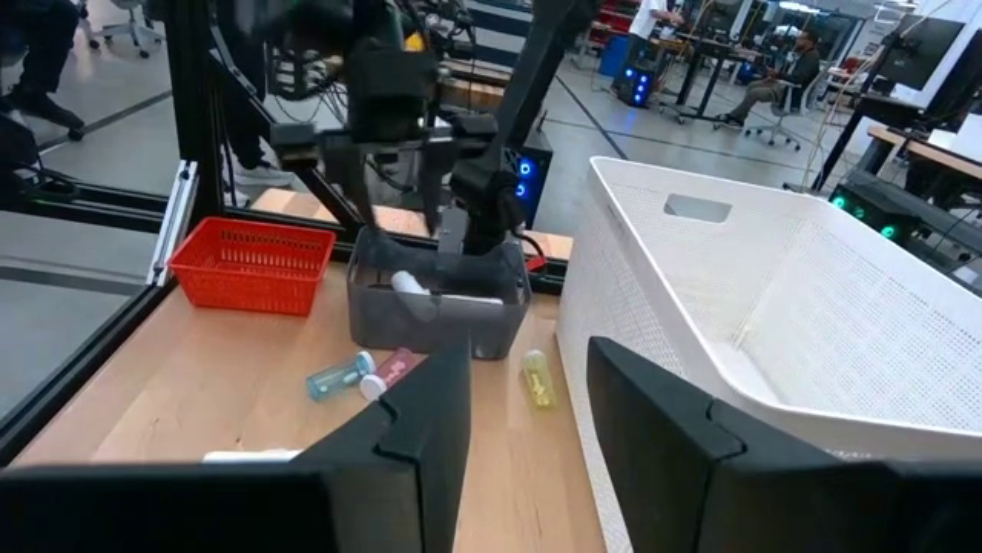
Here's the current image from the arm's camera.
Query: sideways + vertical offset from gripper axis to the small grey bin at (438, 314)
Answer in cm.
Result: Left by 6.2 centimeters; down by 15.5 centimeters
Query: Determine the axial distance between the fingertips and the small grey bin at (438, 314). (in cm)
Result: Around 35.7 centimeters
